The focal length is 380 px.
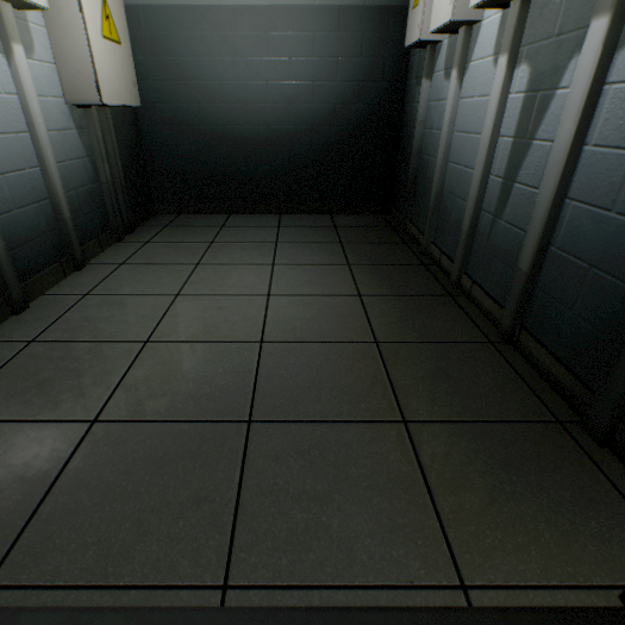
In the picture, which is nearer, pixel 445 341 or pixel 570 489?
pixel 570 489

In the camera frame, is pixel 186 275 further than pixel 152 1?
No

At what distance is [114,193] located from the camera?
2.87 metres

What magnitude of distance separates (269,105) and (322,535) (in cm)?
353

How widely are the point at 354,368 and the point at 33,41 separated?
2.43m

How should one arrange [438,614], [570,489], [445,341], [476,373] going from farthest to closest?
[445,341]
[476,373]
[570,489]
[438,614]

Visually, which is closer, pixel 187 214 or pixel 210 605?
pixel 210 605

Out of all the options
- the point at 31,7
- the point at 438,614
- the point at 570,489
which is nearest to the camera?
the point at 438,614

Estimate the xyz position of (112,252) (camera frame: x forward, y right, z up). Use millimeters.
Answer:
(2701, -1439, 418)

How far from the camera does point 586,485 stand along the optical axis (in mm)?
1027

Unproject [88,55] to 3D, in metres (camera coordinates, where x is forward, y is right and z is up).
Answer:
(2.25, -1.30, 1.48)

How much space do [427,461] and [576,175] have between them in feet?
3.57

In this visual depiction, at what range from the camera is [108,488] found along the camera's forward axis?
0.96 meters

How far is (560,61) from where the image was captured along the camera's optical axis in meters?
1.48

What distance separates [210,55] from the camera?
10.8ft

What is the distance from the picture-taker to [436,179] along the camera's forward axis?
256cm

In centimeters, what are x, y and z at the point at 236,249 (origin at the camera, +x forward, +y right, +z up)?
(283, -57, 46)

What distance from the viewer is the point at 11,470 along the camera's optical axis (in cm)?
99

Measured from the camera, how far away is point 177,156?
361cm

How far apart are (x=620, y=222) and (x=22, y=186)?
8.35 feet

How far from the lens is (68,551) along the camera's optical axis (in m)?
0.80

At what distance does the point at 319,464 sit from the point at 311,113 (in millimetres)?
3296

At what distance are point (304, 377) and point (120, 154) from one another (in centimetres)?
271
